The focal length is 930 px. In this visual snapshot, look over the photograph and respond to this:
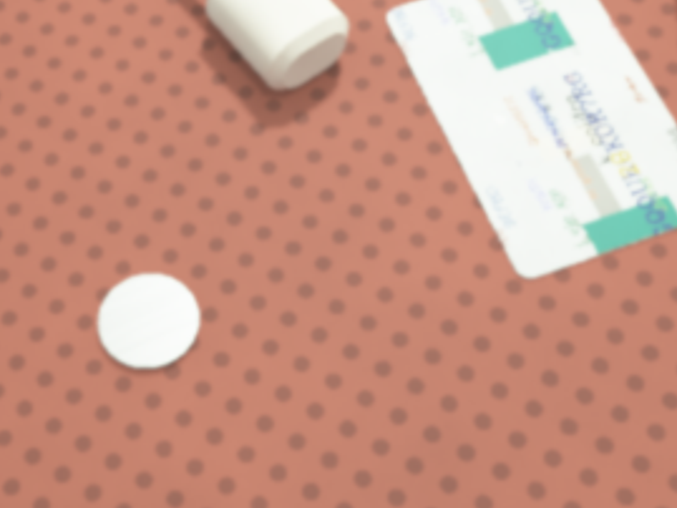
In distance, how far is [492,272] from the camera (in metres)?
0.233

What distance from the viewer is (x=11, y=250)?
0.230 metres

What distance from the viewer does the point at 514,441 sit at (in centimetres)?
21.4

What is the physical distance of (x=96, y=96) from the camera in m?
0.252

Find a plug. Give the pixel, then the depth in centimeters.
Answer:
[270,13], 24.3 centimeters

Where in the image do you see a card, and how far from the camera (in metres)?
(552, 116), 0.253 metres

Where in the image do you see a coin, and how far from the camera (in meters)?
[149,323], 0.220 meters
